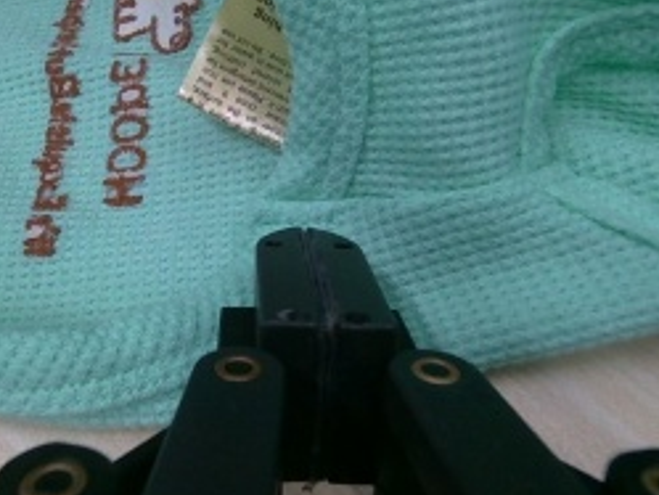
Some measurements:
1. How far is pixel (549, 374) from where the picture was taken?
9.5 centimetres
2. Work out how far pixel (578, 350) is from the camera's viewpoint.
9.7 centimetres
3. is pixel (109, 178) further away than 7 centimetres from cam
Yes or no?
yes
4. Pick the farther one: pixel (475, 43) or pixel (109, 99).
pixel (109, 99)
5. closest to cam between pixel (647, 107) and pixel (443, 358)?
pixel (443, 358)
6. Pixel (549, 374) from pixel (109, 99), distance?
10.3 centimetres
